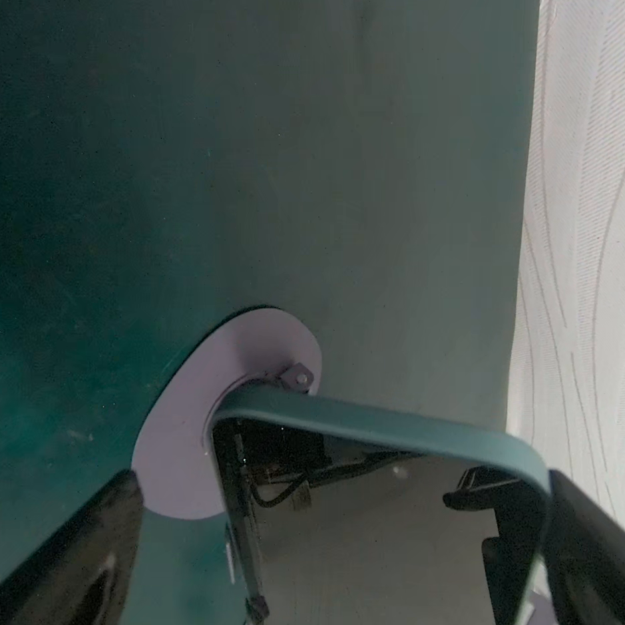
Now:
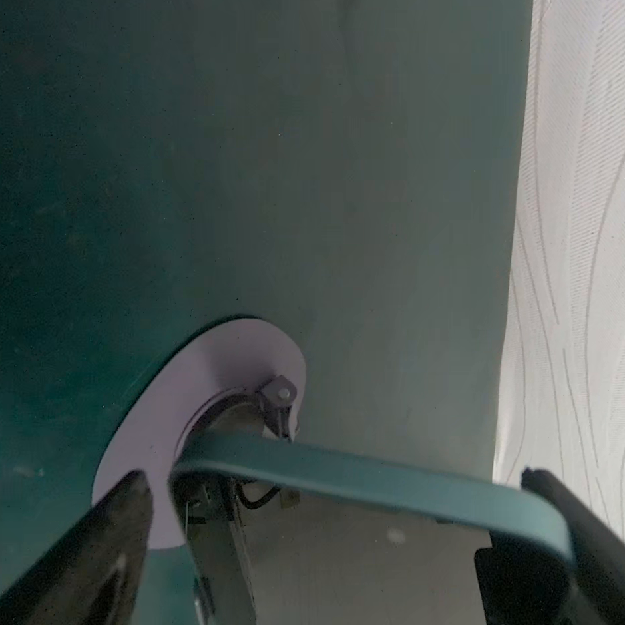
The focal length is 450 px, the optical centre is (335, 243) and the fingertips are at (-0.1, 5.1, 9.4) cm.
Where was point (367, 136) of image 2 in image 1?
[381, 142]
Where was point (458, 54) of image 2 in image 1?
[466, 67]
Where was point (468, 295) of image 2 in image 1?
[477, 297]
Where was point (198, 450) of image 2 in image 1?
[230, 404]
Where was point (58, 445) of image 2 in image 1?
[105, 414]
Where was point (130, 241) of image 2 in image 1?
[170, 234]
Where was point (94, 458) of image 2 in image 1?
[135, 429]
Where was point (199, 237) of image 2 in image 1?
[228, 232]
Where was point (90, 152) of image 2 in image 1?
[138, 154]
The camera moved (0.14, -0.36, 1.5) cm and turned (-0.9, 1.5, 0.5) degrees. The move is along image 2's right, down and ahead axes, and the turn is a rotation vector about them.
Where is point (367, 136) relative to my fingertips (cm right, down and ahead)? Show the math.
Same point in image 1: (381, 142)
Lens distortion: small
Without the rotation = (381, 142) rotated by (0.9, -1.5, -0.5) degrees = (368, 134)
Disparity in y = 134 - 136 = -2 px, too small to triangulate
Depth by eye ≈ 18.3 cm
Right of the camera ≈ 1.3 cm
Down from the camera ≈ -4.1 cm
From the fingertips = (right, down, depth) - fingertips = (1.3, -4.1, 18.3) - (-0.1, 5.1, 9.4) = (1.4, -9.2, 8.9) cm
Between the fingers? no
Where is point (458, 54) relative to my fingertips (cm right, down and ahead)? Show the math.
Same point in image 1: (466, 67)
Lens distortion: small
Without the rotation = (466, 67) rotated by (0.9, -1.5, -0.5) degrees = (453, 59)
Disparity in x = 453 - 458 = -5 px, too small to triangulate
Depth by eye ≈ 21.9 cm
Right of the camera ≈ 6.0 cm
Down from the camera ≈ -8.6 cm
From the fingertips = (right, down, depth) - fingertips = (6.0, -8.6, 21.9) - (-0.1, 5.1, 9.4) = (6.1, -13.7, 12.5) cm
Between the fingers? no
